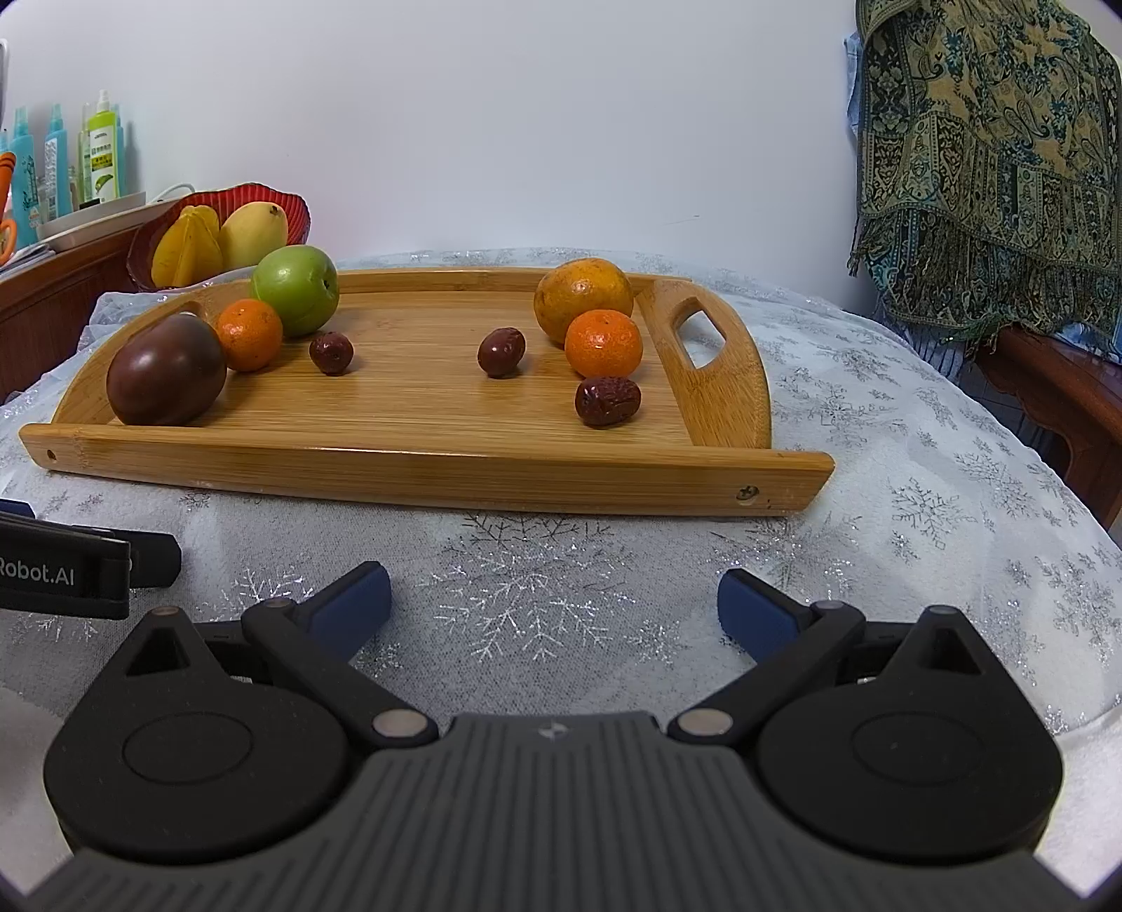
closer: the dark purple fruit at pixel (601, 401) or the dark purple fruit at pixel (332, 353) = The dark purple fruit at pixel (601, 401).
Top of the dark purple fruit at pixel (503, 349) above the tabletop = 1.1 inches.
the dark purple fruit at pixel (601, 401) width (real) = 1.1 inches.
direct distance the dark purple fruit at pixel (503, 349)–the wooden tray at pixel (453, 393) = 1.2 inches.
